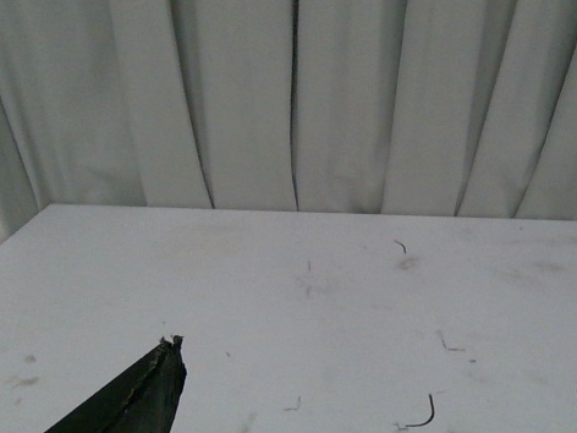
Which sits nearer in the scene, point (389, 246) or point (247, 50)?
point (247, 50)

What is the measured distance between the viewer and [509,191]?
2.168 ft

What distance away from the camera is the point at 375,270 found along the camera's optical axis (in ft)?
1.891

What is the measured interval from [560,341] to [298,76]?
0.408 m

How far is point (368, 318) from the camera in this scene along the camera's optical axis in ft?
1.635

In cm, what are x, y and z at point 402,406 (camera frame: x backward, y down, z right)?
(-39.5, 16.0, 9.6)

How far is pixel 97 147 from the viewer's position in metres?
0.683

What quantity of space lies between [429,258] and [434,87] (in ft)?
0.678

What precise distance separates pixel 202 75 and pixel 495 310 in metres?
0.428

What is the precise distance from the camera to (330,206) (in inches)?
27.64

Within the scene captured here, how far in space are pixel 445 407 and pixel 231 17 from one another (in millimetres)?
452

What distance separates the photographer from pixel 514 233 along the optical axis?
0.649 m

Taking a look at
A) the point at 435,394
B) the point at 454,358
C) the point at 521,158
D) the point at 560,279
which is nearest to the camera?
the point at 435,394

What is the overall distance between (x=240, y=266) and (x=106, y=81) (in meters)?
0.280

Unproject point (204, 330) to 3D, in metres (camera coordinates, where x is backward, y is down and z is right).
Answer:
(-0.489, 0.114, -0.083)

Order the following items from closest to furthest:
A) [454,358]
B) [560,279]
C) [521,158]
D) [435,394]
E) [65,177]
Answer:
[435,394], [454,358], [560,279], [521,158], [65,177]

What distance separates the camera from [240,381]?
1.399ft

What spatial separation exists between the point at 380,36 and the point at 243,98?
176 millimetres

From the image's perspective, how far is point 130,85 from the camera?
600 millimetres

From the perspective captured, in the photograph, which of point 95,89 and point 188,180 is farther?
point 188,180

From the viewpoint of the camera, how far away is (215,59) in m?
0.578

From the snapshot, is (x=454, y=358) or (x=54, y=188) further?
(x=54, y=188)

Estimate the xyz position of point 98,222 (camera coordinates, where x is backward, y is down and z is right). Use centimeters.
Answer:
(-69.4, 0.9, -26.0)
